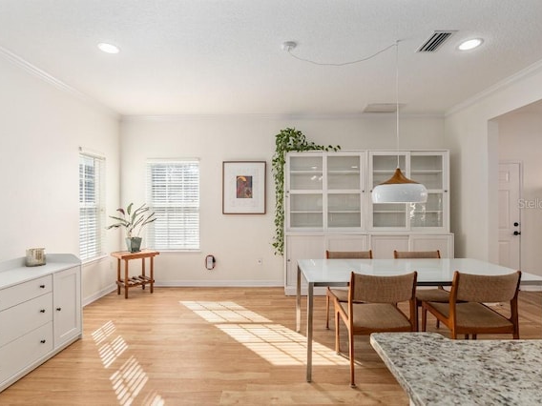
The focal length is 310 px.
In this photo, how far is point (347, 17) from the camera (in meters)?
2.37

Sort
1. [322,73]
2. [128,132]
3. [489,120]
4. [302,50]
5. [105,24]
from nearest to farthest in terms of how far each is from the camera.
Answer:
[105,24] < [302,50] < [322,73] < [489,120] < [128,132]

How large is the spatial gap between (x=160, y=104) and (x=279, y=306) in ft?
10.5

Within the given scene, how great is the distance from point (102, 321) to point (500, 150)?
598cm

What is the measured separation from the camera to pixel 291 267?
4596mm

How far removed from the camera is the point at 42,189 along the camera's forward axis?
329 centimetres

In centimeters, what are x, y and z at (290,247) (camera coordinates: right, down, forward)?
(29, 65, 460)

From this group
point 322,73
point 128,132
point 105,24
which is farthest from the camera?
point 128,132

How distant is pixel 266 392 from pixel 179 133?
401cm

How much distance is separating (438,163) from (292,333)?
3356 millimetres

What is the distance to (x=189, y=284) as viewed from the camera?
16.4ft

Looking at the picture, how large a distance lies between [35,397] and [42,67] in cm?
301

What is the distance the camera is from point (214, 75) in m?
3.43

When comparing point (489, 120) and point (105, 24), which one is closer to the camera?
point (105, 24)

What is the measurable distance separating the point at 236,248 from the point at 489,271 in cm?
338

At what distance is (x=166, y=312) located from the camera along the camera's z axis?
380 cm

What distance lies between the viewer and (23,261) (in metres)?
2.90

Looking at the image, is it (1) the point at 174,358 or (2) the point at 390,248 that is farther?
(2) the point at 390,248

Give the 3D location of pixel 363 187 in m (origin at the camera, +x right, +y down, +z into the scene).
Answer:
(1.37, -0.23, 4.66)

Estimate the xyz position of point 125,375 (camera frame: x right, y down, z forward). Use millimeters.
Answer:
(-1122, 1335, 2407)

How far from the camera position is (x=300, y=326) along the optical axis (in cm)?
333

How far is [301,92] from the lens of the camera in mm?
4006

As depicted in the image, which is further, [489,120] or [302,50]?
[489,120]
